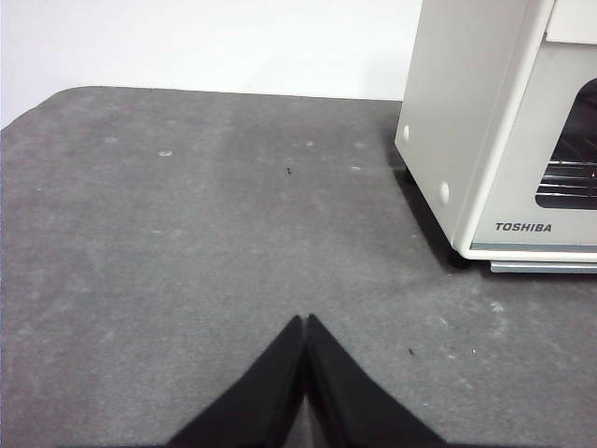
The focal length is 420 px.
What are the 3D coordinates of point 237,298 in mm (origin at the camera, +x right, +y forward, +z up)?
(-48, 297, -52)

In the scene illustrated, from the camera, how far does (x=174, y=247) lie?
0.34 meters

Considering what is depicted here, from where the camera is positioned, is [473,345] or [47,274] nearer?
[473,345]

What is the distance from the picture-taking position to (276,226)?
375mm

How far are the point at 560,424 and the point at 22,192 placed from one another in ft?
1.49

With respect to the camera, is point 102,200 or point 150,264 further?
point 102,200

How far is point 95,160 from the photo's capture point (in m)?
0.46

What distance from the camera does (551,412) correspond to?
239 millimetres

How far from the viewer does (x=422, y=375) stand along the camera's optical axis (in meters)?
0.25

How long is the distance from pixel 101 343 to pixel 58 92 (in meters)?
0.53

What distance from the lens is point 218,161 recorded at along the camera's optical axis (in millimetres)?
477

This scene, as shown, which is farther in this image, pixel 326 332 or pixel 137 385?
pixel 137 385

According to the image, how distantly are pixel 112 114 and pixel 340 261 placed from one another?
415 millimetres

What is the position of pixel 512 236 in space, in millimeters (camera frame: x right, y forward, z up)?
(148, 303, -9)

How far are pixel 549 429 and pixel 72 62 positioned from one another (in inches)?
29.06

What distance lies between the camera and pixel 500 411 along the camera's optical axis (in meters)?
0.24

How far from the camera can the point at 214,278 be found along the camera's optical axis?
313mm
